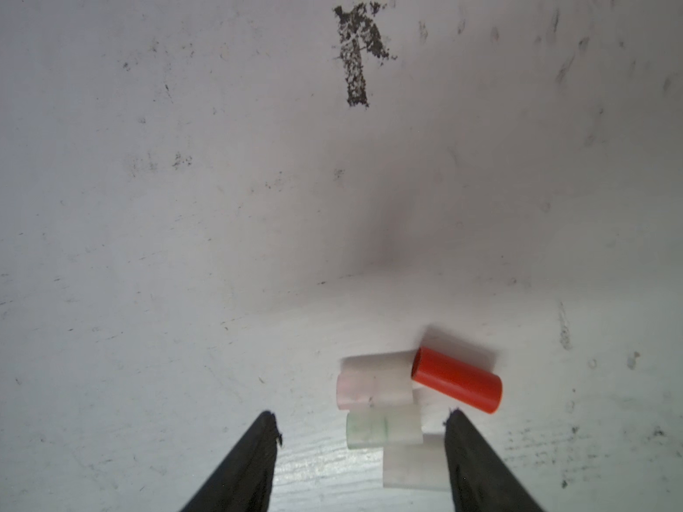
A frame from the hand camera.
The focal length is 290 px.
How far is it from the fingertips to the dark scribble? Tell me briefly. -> My estimate: 6.0 inches.
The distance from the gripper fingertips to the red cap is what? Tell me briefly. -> 2.2 inches in a straight line.
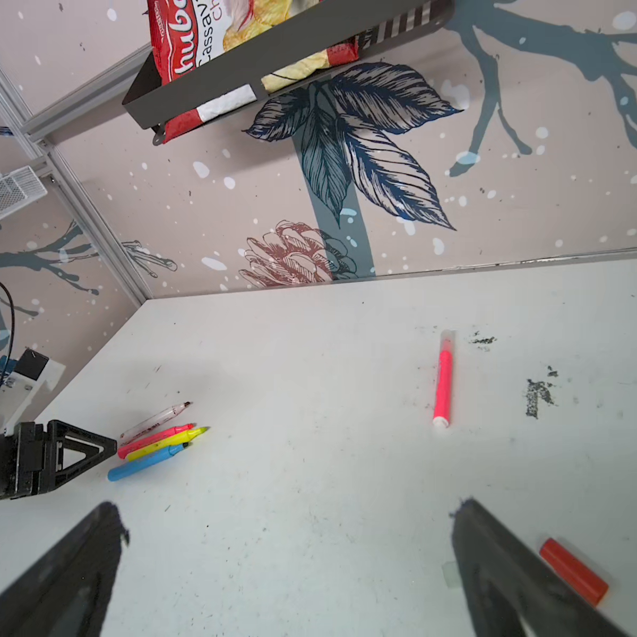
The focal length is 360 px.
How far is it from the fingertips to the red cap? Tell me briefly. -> My estimate: 11.2 inches.
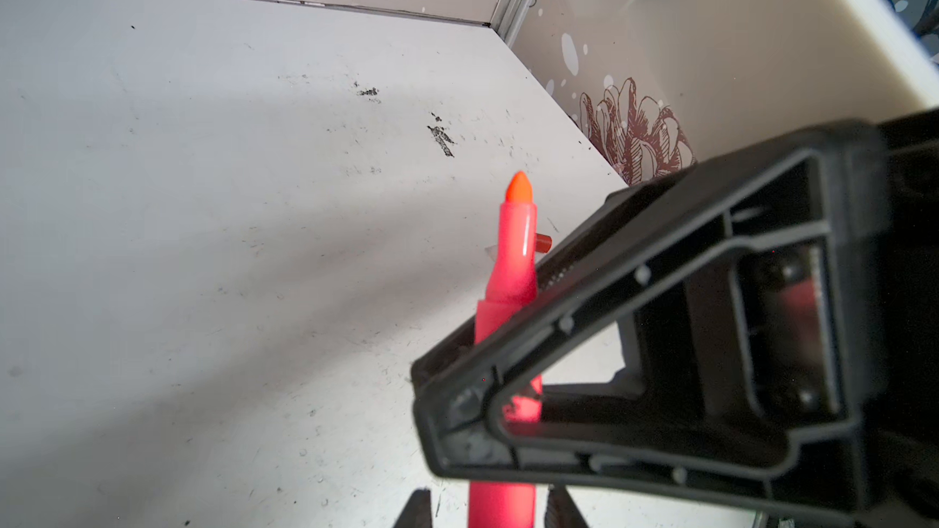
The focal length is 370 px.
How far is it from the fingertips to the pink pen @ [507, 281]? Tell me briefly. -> My estimate: 2.2 inches.
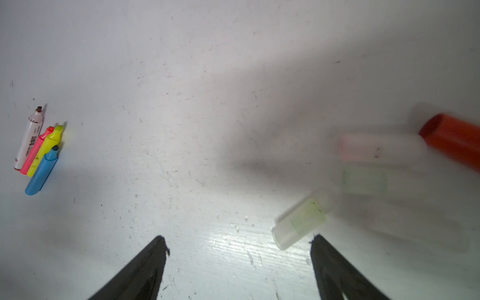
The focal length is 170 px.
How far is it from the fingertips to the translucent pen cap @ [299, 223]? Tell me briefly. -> My estimate: 2.0 inches.
